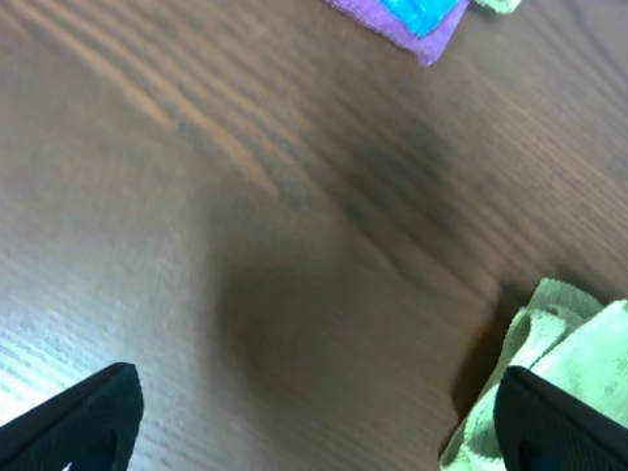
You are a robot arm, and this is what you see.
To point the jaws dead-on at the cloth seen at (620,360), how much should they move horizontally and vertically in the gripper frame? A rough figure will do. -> right: 146 millimetres and down: 69 millimetres
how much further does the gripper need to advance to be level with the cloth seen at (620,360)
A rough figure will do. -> 83 millimetres
